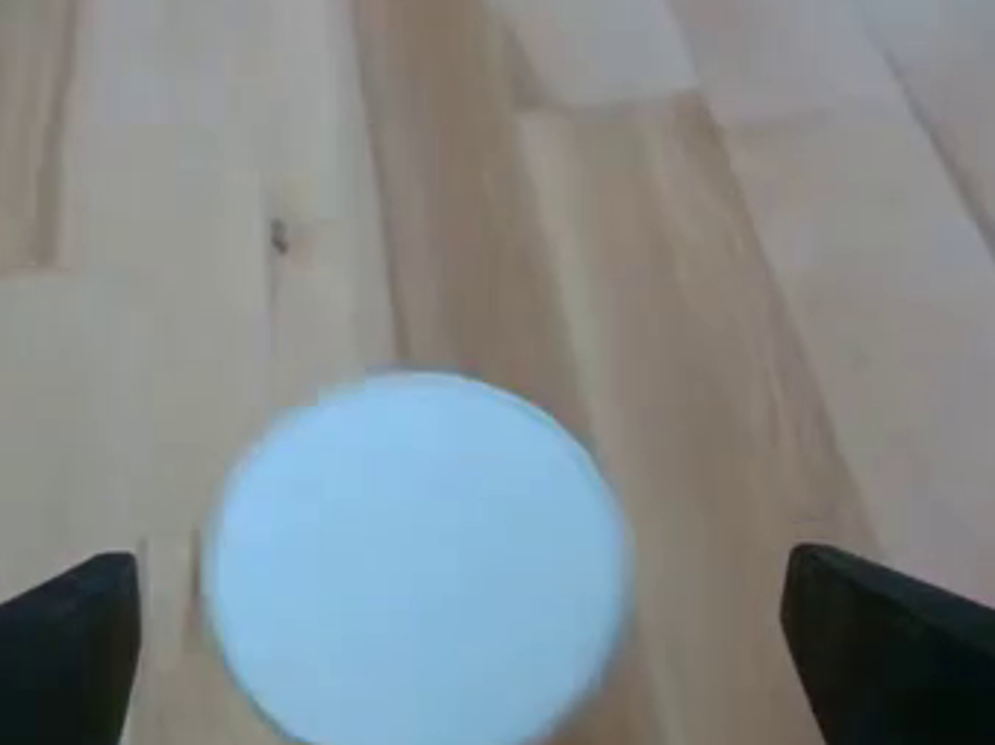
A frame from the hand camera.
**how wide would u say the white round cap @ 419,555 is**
1.7 inches or so.

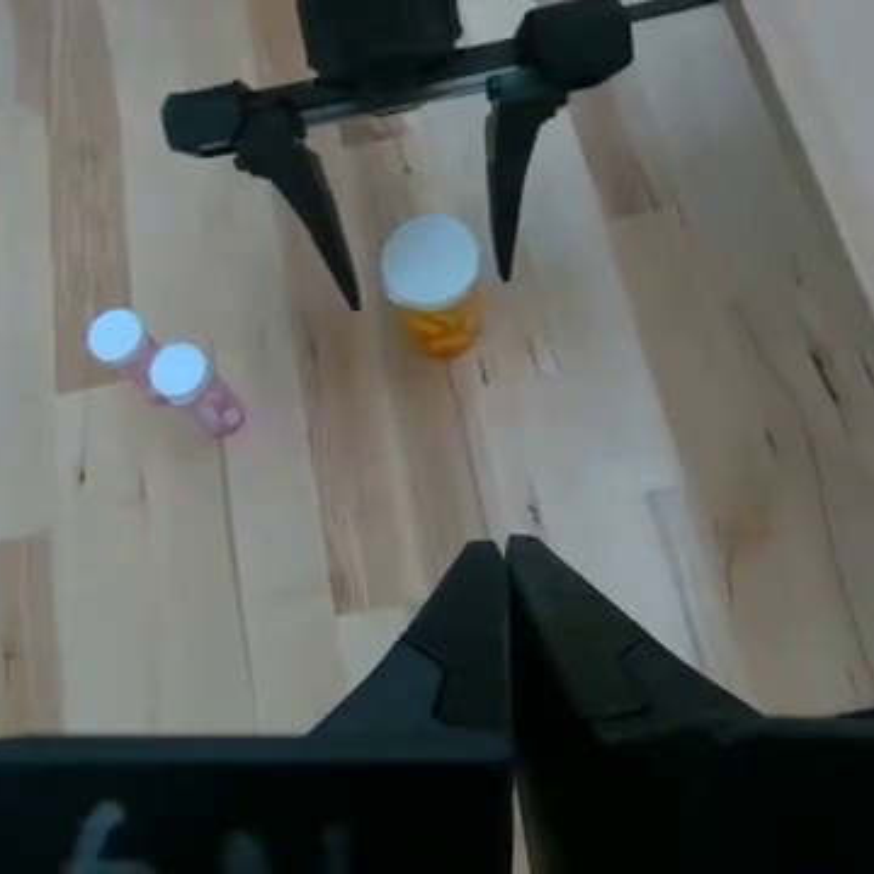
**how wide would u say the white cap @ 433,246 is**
1.7 inches or so.

